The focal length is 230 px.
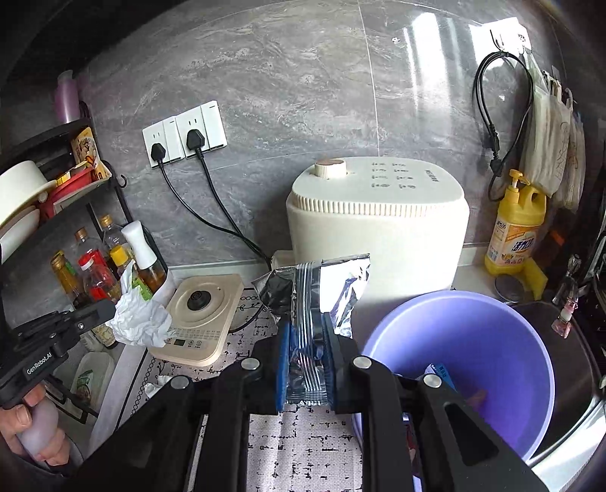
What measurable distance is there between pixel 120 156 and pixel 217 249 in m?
0.33

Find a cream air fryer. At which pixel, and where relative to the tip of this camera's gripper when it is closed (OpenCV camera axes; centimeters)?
[379,223], offset (6.1, -6.5, 5.2)

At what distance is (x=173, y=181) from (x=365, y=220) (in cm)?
40.1

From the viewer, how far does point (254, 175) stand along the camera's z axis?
1.289 ft

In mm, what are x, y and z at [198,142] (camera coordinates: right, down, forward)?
(-180, -202, 335)

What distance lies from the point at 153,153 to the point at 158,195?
0.330 feet

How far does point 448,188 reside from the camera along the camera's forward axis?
0.20m

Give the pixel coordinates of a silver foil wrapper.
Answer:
(322, 280)

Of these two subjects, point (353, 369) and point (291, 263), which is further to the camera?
point (291, 263)

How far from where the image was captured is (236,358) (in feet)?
1.19

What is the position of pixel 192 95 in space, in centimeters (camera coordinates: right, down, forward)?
(-19.5, -28.9, 30.0)

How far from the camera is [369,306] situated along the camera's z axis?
234mm

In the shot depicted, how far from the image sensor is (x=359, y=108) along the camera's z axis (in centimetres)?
31.4

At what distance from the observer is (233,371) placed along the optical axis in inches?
2.78

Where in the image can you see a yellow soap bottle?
(517, 227)

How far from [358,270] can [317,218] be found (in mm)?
81

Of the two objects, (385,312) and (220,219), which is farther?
(220,219)

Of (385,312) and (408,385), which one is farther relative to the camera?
(385,312)

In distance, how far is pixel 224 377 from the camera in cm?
6.7

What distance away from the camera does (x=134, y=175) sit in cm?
38.7

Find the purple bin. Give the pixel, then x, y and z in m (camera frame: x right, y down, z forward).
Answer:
(492, 333), at (0.203, 0.079, 0.178)
